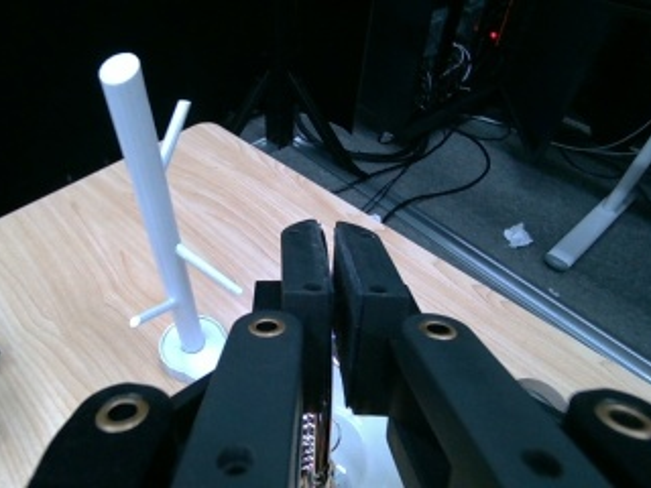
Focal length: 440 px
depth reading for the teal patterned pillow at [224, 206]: No teal patterned pillow in view
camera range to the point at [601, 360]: 16.0 inches
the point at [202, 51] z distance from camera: 51.6 inches
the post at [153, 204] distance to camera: 10.0 inches
